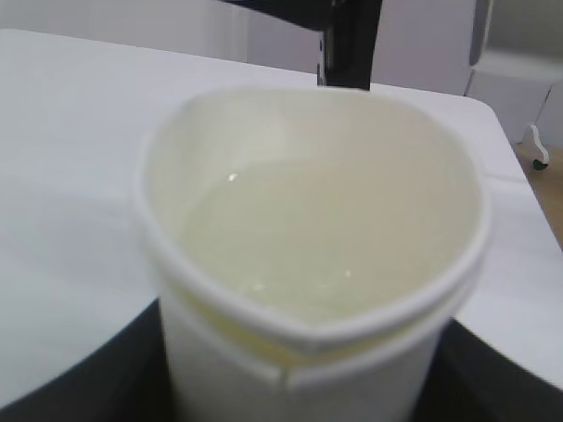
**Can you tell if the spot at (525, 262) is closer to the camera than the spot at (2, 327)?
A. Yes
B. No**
B.

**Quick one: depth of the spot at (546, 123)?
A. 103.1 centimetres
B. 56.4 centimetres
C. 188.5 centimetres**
C.

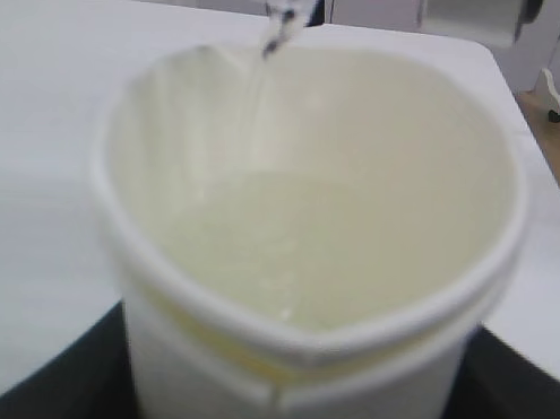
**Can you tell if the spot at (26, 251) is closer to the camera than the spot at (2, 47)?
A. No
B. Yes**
B.

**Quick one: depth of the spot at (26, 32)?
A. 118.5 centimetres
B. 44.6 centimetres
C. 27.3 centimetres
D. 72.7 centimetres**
B.

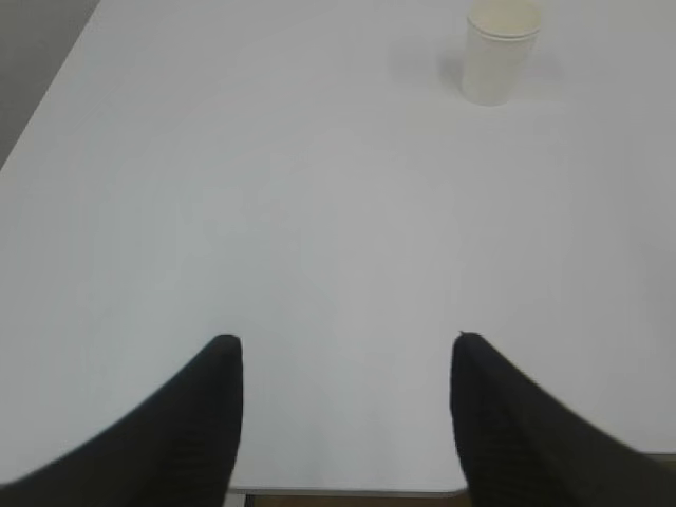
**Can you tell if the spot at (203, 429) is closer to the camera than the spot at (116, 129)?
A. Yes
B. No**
A.

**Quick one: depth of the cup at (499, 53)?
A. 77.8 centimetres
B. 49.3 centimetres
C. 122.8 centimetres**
B.

